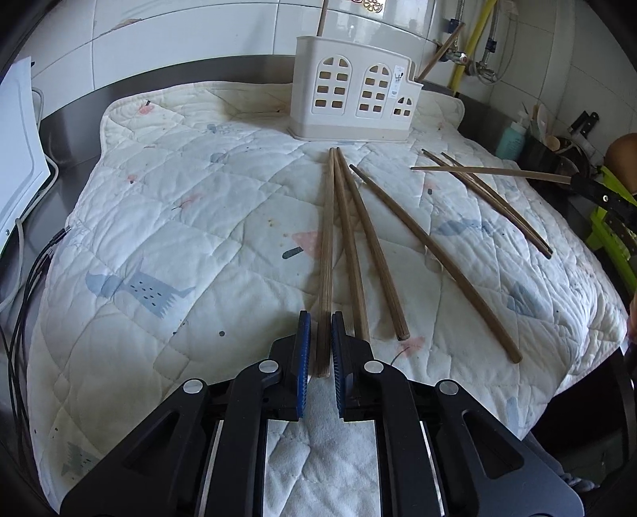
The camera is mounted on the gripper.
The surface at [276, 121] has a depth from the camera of 33.7 centimeters.
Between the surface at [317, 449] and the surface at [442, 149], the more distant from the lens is the surface at [442, 149].
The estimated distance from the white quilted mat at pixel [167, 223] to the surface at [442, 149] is 43.5 centimeters.
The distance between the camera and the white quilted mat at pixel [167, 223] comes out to 16.2 centimeters.
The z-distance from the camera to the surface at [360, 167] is 25.9 centimeters.
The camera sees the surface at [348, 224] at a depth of 18.0 centimeters.
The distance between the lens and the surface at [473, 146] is 45.1 centimeters.
